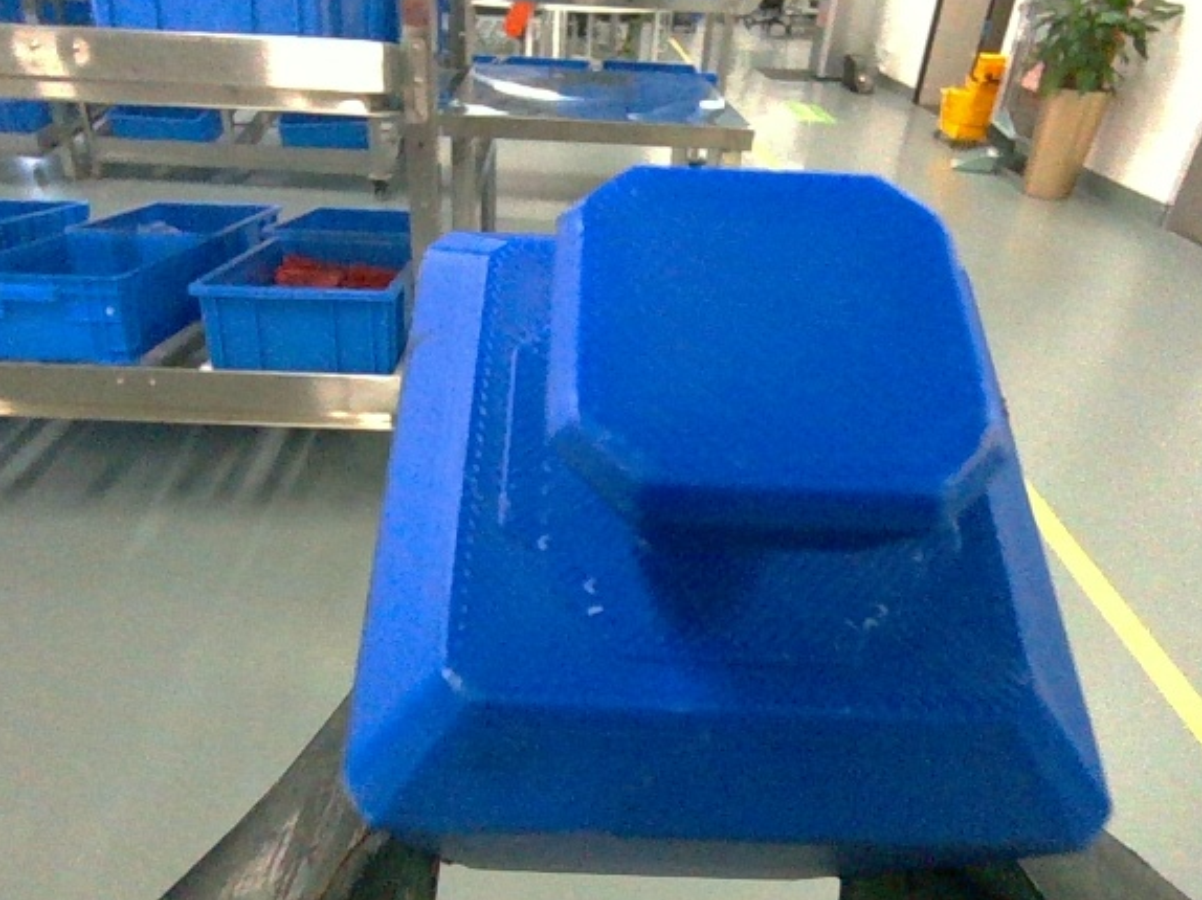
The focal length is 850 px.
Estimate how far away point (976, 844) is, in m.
0.063
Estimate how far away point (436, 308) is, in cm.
7.1
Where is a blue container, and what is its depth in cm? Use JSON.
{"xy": [713, 614], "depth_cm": 6.1}
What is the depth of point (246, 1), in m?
1.203
